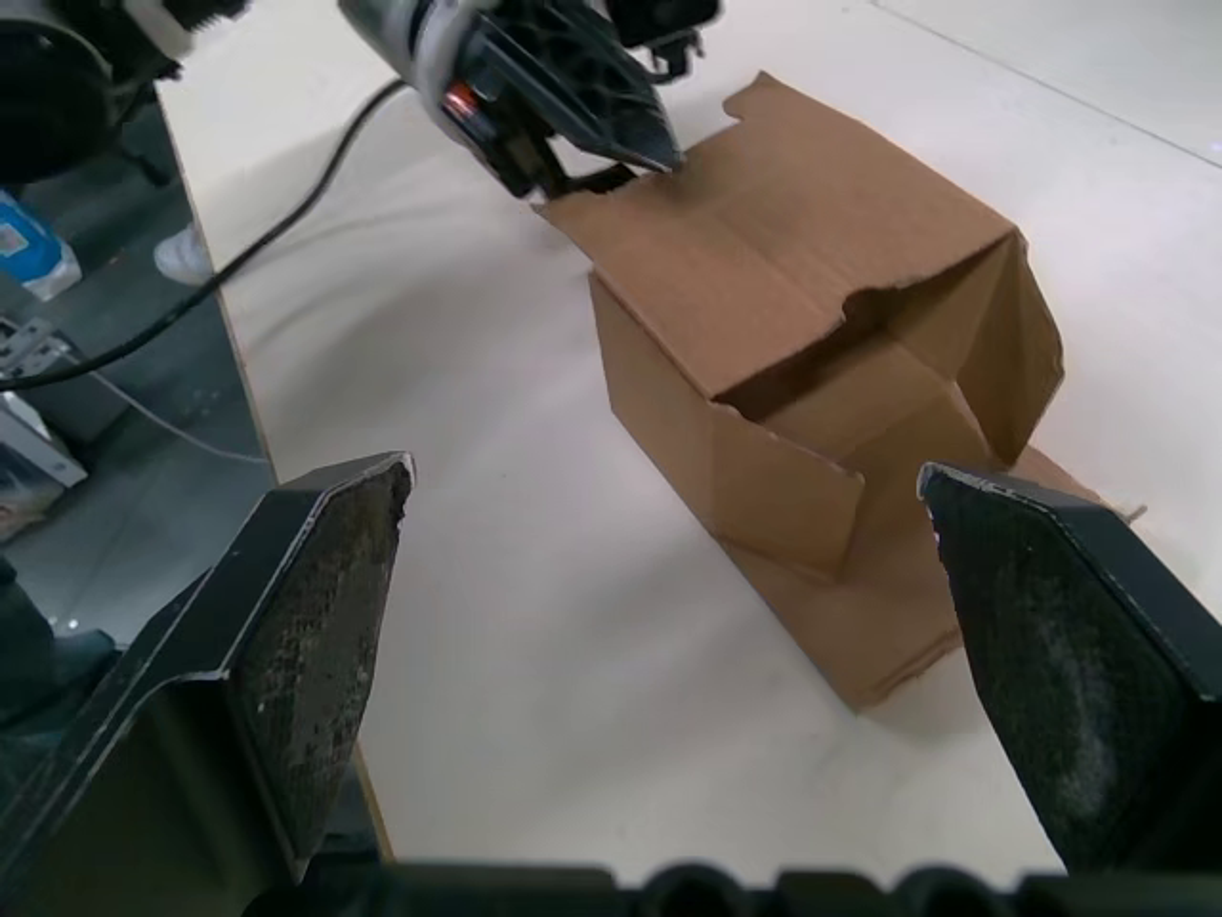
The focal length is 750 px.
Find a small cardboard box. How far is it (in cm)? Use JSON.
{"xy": [825, 323], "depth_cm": 18.4}
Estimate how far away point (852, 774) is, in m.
0.185
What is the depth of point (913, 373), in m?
0.245
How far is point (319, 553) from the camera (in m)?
0.073
